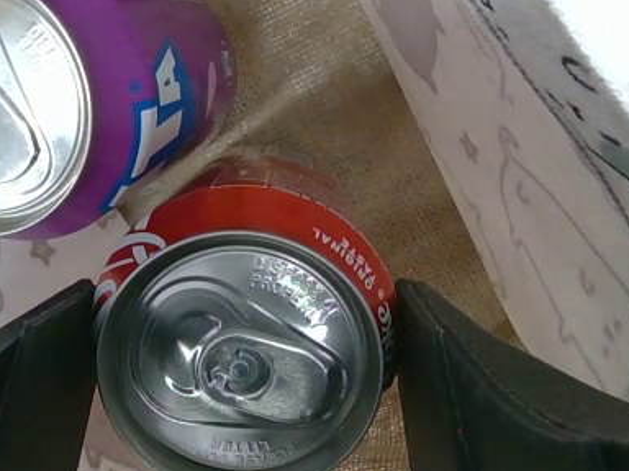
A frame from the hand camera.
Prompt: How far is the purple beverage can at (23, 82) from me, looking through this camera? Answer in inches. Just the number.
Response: 5.0

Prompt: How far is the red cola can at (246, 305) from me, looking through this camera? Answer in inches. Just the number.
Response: 4.6

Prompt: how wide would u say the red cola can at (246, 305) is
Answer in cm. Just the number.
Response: 6.1

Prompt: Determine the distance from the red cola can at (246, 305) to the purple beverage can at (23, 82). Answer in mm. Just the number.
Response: 62

